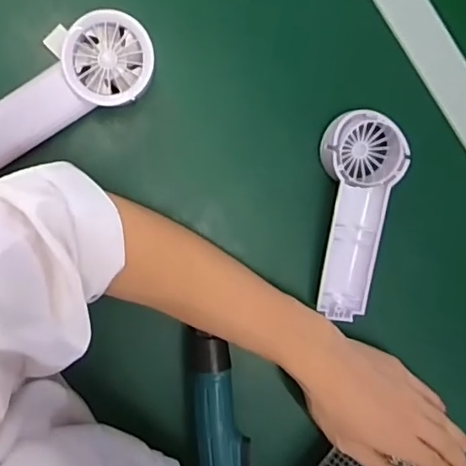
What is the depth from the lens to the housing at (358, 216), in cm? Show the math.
Opposite edges: (356, 109), (351, 322)
Real size across the line of sight ≈ 17.6 cm
Apparent size = sqrt((356 - 351)^2 + (322 - 109)^2) = 213 px
Focal length ≈ 530 px
Depth = focal length * real size / apparent size = 530 * 17.6 / 213 = 43.8 cm
